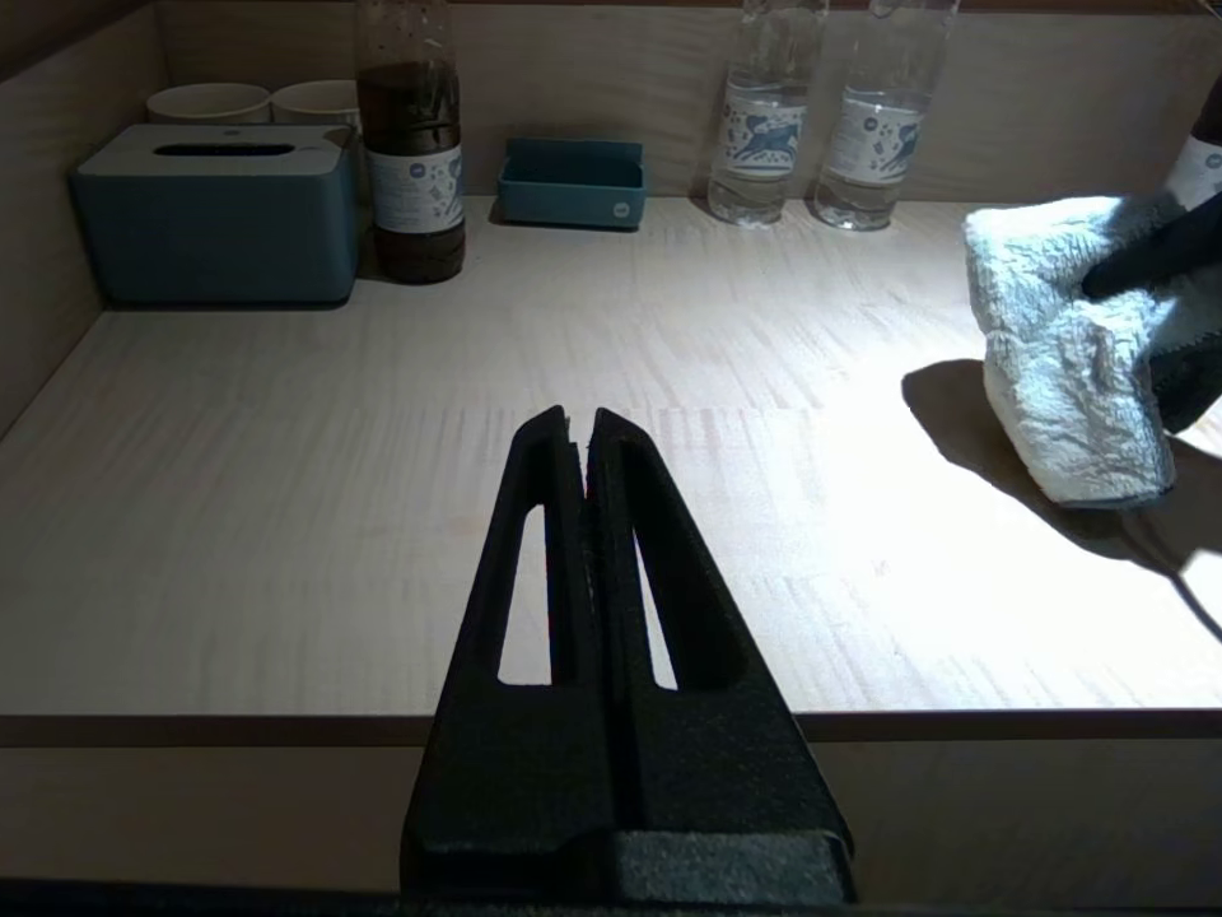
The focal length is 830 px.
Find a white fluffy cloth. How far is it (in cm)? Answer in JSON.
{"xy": [1071, 348], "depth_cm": 34.7}
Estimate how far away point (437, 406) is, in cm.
41.1
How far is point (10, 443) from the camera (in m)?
0.386
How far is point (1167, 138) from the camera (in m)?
0.617
